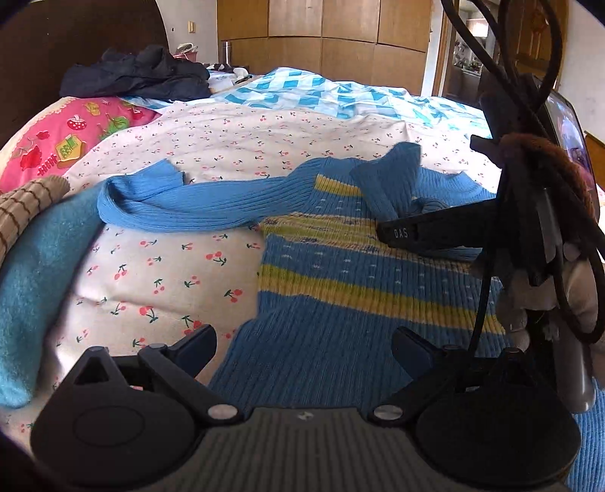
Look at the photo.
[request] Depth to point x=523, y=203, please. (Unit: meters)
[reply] Looks like 0.072 meters.
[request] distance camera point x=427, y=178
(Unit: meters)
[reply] About 0.342 meters.
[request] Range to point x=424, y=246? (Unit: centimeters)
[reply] Approximately 14.8 centimeters.
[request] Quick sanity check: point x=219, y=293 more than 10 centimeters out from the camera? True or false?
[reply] true
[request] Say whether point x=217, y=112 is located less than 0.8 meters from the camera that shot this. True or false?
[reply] true
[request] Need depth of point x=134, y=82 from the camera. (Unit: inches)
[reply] 20.6 inches.
